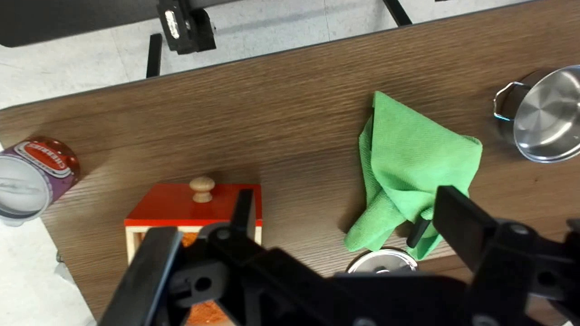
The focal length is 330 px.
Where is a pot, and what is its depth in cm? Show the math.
Pixel: (545, 115)
Edges: (536, 71), (536, 161)
Apparent size = 161 − 71 = 90 px
Physical size ≈ 9.5 cm
Depth = focal length × physical size / apparent size = 330 × 9.5 / 90 = 34.8 cm
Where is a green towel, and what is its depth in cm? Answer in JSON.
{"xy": [419, 159], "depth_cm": 30.7}
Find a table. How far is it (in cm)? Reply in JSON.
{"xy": [226, 118], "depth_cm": 35.0}
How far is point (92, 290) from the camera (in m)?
0.418
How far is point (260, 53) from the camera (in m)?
0.991
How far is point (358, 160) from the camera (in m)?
0.374
